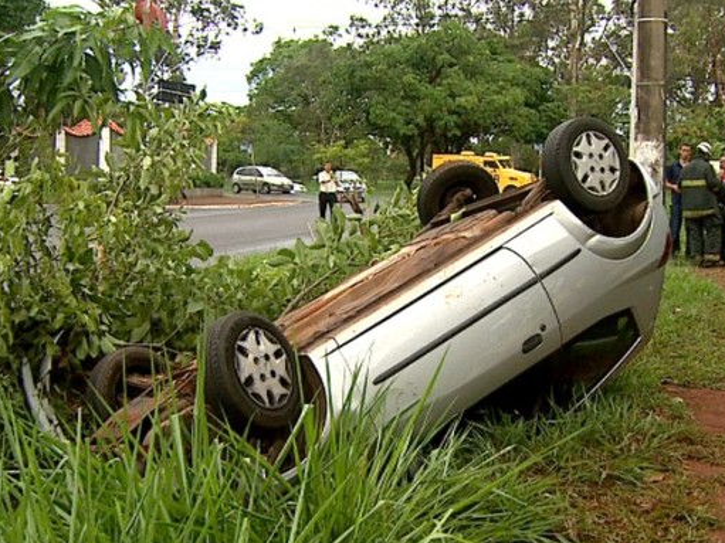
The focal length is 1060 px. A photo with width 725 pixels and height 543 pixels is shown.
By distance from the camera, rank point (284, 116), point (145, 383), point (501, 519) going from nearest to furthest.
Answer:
1. point (501, 519)
2. point (145, 383)
3. point (284, 116)

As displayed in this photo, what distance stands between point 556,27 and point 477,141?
27.2 ft

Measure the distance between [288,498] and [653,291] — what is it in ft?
8.30

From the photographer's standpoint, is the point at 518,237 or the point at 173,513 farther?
the point at 518,237

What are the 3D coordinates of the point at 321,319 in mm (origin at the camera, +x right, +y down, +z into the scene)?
(-163, 191, 4202)

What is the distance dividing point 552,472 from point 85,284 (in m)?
2.03

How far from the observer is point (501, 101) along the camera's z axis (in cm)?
4967

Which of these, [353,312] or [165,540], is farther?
[353,312]

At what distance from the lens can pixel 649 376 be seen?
228 inches

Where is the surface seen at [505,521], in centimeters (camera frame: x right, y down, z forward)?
(45, 78, 331)

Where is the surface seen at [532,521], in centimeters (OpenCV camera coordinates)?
(55, 81, 342)

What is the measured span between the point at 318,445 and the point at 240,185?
2044 inches

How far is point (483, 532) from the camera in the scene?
10.3 ft

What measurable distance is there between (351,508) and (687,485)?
188cm

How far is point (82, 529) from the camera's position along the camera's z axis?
7.88 feet

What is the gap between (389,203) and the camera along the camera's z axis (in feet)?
21.2

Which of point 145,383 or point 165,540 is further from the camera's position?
point 145,383

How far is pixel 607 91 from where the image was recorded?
170 feet

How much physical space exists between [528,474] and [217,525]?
1849mm

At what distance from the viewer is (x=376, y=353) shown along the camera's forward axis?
12.4 feet

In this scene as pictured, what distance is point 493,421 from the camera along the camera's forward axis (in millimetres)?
4659

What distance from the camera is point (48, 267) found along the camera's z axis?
412 centimetres

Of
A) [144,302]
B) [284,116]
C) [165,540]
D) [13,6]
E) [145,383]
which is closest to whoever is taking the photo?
[165,540]
